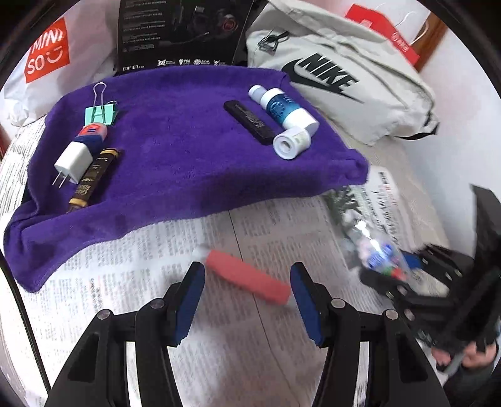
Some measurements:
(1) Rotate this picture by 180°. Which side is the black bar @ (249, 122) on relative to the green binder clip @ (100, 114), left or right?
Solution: Left.
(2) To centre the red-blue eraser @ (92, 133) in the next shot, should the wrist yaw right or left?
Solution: Left.
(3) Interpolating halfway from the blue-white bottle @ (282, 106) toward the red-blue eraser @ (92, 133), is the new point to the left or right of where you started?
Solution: Left.
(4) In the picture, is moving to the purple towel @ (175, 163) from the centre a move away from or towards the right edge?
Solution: Away from.
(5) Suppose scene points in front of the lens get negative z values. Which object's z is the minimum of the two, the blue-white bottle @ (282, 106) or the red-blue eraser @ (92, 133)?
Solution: The blue-white bottle.
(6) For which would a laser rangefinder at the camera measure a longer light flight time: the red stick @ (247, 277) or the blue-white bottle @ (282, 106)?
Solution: The blue-white bottle.
